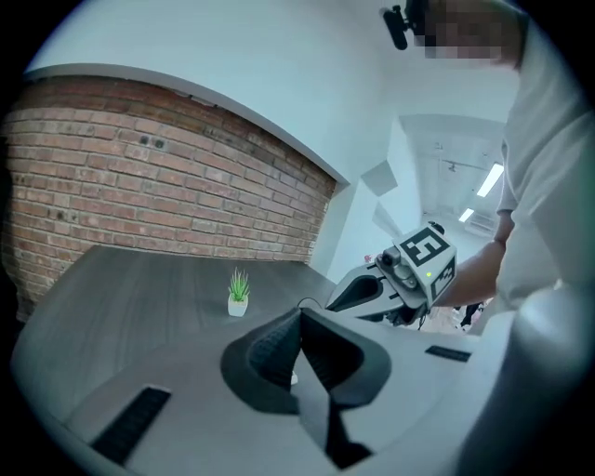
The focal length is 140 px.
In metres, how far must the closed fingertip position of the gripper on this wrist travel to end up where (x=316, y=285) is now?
0.65

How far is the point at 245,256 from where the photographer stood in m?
0.76

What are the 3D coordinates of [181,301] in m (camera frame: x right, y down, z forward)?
(-0.326, 0.179, 0.310)

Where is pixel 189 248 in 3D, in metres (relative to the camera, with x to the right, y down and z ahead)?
(-0.500, 0.048, 0.555)

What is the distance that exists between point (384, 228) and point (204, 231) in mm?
2356

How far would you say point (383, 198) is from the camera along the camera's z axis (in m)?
1.32

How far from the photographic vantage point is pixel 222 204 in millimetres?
600

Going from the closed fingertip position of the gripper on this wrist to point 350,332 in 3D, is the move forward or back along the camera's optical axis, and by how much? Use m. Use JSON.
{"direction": "back", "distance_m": 0.044}

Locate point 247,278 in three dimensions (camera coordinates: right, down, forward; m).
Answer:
(-0.214, 0.173, 0.572)

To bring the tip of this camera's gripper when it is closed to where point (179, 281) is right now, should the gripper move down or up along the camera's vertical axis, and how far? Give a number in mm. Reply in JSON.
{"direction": "down", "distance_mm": 91}

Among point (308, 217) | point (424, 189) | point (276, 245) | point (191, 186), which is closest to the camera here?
point (191, 186)

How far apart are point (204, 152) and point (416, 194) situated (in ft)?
11.85

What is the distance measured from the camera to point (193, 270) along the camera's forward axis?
0.47 meters

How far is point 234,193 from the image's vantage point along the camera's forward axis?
620 mm

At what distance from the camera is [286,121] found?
519 millimetres

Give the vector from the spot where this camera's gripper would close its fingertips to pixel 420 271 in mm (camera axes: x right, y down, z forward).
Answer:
(140, -14, 25)

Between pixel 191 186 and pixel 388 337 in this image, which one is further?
pixel 191 186

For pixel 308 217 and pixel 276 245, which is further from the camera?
pixel 308 217

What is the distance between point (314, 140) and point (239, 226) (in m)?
0.59

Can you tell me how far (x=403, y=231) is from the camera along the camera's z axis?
2.34 m

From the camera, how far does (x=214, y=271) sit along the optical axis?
531mm

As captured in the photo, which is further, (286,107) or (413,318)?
(286,107)

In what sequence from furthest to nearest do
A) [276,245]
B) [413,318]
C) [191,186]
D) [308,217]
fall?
[308,217] → [276,245] → [191,186] → [413,318]

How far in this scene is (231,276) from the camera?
54.1 cm

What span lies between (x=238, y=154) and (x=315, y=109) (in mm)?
464

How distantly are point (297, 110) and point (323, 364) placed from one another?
2.702 feet

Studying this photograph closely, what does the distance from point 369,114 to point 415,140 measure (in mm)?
1953
